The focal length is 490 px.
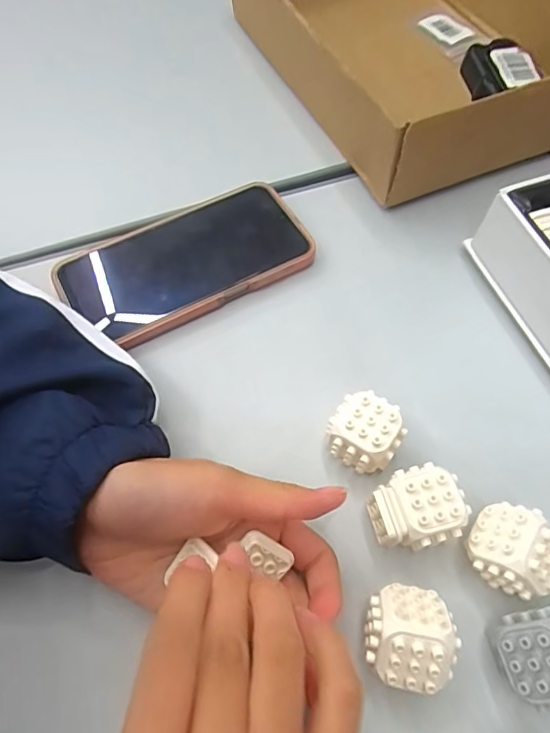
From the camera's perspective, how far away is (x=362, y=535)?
0.262 metres

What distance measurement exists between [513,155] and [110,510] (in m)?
0.372

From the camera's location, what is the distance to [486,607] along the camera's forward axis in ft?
0.799

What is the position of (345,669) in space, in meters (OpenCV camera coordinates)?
(0.023, 0.097, 0.157)

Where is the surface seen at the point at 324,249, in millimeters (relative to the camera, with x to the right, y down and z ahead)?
(36, -85, 354)

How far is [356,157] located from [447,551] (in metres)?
0.279

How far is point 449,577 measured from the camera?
0.822ft

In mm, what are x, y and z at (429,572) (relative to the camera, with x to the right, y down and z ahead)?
(79, 106, 251)

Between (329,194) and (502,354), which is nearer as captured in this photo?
(502,354)

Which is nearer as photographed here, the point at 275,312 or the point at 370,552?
the point at 370,552

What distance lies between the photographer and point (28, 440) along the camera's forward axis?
22.2 cm

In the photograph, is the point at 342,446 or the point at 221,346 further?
the point at 221,346

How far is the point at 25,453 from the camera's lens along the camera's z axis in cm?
21.9

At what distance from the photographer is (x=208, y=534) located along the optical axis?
22.0 cm

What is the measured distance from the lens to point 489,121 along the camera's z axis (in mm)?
326

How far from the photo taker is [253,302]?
0.330m

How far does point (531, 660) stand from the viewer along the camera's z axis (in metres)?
0.206

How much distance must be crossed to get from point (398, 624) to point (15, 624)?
7.19 inches

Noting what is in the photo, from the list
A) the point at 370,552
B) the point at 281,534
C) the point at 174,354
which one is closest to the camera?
the point at 281,534

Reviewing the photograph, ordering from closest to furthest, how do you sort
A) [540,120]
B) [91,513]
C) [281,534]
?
[91,513]
[281,534]
[540,120]

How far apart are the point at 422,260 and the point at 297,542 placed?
0.220 metres

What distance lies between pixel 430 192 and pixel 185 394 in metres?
0.238

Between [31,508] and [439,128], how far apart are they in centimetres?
31.7
